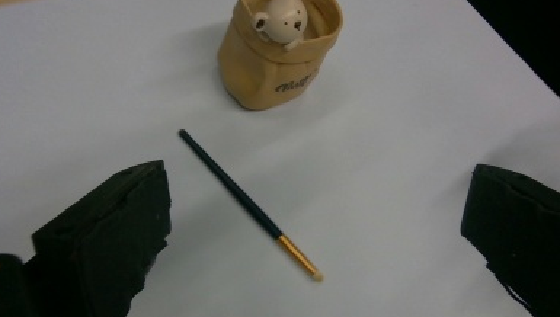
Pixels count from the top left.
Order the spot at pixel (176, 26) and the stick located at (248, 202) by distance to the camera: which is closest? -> stick located at (248, 202)
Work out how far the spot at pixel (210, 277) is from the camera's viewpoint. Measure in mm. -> 207
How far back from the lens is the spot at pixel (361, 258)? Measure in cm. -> 24.1
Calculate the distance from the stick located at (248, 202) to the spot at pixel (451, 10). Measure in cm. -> 38.7
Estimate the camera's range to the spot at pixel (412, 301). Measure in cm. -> 23.8
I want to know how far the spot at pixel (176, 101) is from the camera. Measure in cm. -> 25.3
